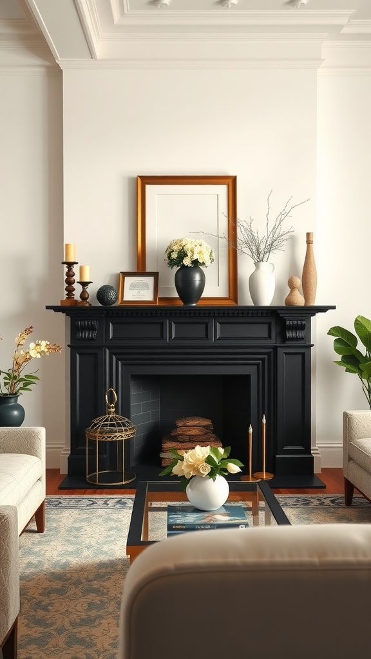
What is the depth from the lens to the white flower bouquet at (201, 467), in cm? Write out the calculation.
Opposite edges: (160, 474), (242, 464)
Actual size across the view ≈ 34.6 cm
Size in the image = √((242 - 160)² + (474 - 464)²) = 83 px
Focal length ≈ 590 px
Depth = focal length · actual size / size in the image = 590 · 34.6 / 83 = 246.0 cm
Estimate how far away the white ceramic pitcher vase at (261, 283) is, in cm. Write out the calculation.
Opposite edges: (261, 261), (261, 306)
Actual size across the view ≈ 32.4 cm
Size in the image = 306 - 261 = 45 px
Depth = focal length · actual size / size in the image = 590 · 32.4 / 45 = 424.8 cm
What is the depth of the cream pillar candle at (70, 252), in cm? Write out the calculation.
Opposite edges: (70, 243), (70, 262)
Actual size across the view ≈ 13.8 cm
Size in the image = 262 - 243 = 19 px
Depth = focal length · actual size / size in the image = 590 · 13.8 / 19 = 428.5 cm
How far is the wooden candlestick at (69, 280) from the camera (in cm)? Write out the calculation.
Opposite edges: (69, 261), (69, 305)
Actual size across the view ≈ 32.4 cm
Size in the image = 305 - 261 = 44 px
Depth = focal length · actual size / size in the image = 590 · 32.4 / 44 = 434.5 cm
